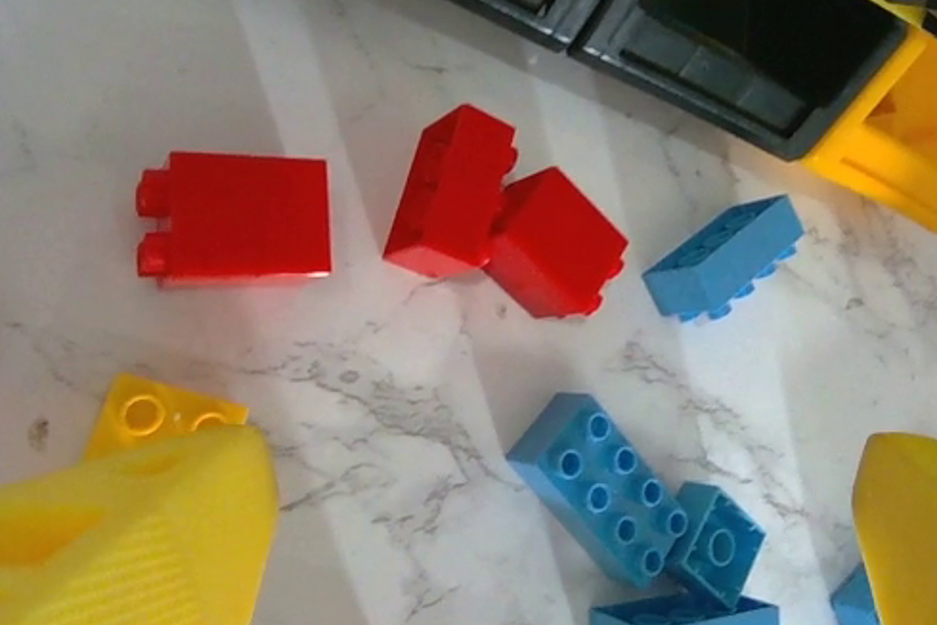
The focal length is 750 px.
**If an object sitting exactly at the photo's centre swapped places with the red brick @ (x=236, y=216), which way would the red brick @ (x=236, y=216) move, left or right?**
right

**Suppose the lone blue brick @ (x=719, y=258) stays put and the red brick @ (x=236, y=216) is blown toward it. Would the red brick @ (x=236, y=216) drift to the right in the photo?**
yes

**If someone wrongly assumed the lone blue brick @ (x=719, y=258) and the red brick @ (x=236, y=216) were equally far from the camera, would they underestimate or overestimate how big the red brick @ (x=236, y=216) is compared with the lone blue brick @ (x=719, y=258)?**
overestimate

